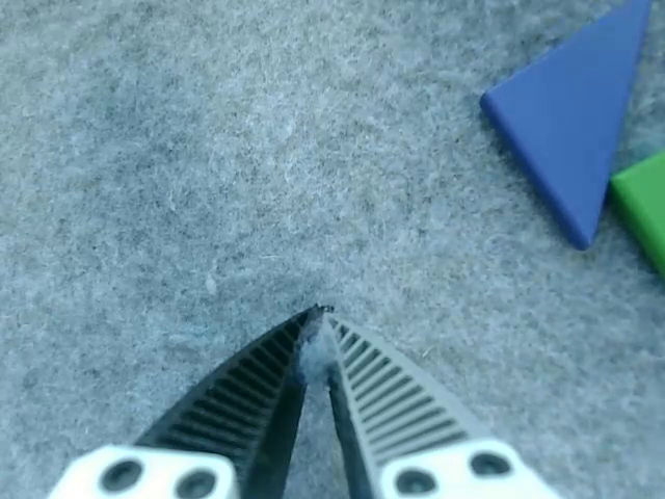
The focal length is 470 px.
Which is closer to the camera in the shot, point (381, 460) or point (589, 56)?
point (381, 460)

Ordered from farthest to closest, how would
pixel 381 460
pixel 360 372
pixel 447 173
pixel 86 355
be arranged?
pixel 86 355
pixel 447 173
pixel 360 372
pixel 381 460

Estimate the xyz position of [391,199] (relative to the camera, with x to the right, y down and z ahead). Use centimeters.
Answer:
(1.6, -1.4, 12.9)

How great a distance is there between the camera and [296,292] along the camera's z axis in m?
0.134

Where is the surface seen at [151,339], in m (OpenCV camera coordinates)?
(-0.056, 0.027, 0.144)

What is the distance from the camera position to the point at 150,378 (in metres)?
0.143

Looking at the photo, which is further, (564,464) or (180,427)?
(564,464)

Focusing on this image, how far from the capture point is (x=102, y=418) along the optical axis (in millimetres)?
146

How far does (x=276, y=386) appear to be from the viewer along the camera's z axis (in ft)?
0.327

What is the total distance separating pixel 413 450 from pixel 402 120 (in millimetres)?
86

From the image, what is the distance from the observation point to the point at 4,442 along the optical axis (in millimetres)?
154

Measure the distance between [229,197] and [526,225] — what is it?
84mm

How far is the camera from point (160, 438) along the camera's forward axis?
8.3 cm

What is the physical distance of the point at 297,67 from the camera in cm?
13.9

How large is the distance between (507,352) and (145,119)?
12.8cm

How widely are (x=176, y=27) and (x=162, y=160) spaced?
0.043 m

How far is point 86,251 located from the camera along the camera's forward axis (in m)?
0.152

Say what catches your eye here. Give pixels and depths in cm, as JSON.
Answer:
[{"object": "blue triangle", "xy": [577, 121], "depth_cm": 11.1}]
